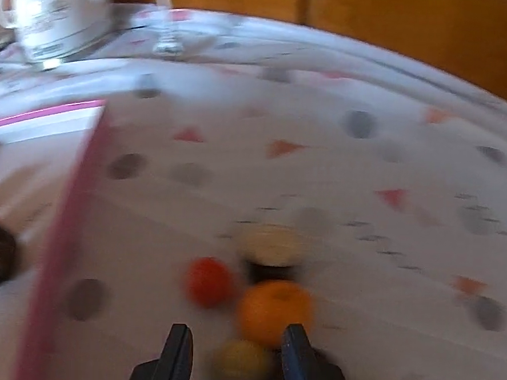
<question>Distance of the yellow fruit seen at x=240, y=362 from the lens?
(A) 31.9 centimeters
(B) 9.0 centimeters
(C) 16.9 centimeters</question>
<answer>C</answer>
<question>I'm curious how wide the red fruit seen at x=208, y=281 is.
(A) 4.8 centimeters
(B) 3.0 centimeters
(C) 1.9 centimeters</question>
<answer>B</answer>
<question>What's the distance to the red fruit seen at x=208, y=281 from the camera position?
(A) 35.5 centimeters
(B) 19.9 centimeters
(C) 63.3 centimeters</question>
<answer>B</answer>
